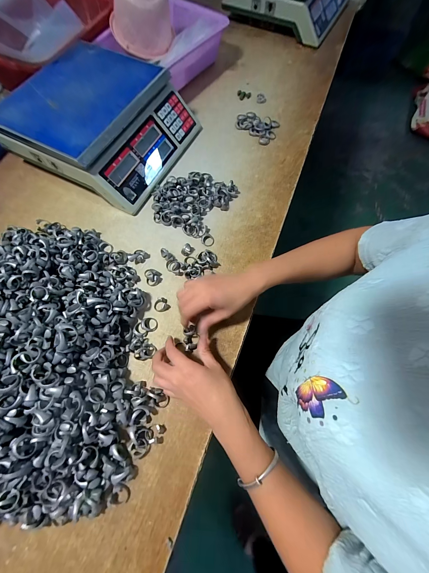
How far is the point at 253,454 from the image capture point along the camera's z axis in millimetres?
275

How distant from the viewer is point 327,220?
1407 mm

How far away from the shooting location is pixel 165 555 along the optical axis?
27.9cm

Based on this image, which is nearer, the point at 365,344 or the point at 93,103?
the point at 365,344

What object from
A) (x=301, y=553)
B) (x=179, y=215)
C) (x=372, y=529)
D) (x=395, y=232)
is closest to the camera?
(x=372, y=529)

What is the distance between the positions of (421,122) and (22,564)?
2569 mm

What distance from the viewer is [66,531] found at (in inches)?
11.33

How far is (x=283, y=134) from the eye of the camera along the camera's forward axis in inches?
21.50

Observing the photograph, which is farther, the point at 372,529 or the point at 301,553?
the point at 301,553

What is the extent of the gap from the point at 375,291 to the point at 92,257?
1.335 ft

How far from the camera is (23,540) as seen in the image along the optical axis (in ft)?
0.939

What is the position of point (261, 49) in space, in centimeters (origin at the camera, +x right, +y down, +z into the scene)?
(13.1, -66.2, 64.7)

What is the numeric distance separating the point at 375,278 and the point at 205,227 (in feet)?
0.936

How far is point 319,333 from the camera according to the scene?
25.6 centimetres

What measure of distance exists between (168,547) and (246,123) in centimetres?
76.0

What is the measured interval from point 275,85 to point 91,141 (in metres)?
0.507

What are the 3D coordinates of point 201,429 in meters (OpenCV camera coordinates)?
(-0.018, 0.203, 0.328)

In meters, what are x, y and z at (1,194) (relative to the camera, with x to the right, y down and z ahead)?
(-0.430, -0.187, 0.467)

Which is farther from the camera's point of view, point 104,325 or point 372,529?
point 104,325

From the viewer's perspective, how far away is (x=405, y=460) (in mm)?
151

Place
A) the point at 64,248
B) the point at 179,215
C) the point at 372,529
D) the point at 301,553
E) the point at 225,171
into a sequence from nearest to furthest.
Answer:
the point at 372,529
the point at 301,553
the point at 64,248
the point at 179,215
the point at 225,171

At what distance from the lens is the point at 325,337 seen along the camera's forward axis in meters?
0.245

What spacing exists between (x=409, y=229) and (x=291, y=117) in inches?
17.61
